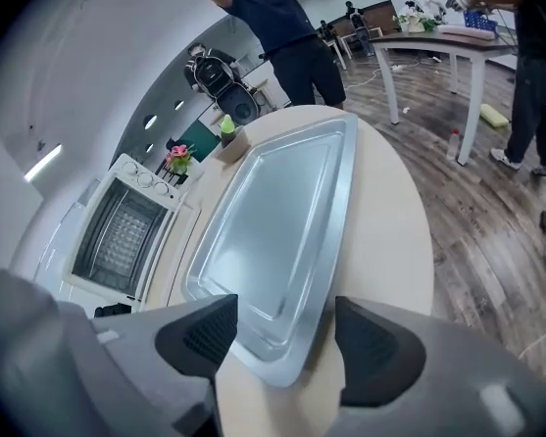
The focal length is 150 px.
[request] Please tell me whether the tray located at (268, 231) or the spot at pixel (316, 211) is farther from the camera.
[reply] It would be the tray located at (268, 231).
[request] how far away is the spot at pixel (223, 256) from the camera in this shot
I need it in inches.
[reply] Roughly 8.1 inches.
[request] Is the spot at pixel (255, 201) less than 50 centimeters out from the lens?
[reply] Yes
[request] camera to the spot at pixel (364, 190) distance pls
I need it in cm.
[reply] Roughly 12.7 centimeters.
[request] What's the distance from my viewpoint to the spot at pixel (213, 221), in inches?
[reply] The spot at pixel (213, 221) sits about 10.0 inches away.
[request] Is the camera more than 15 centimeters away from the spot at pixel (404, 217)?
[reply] No
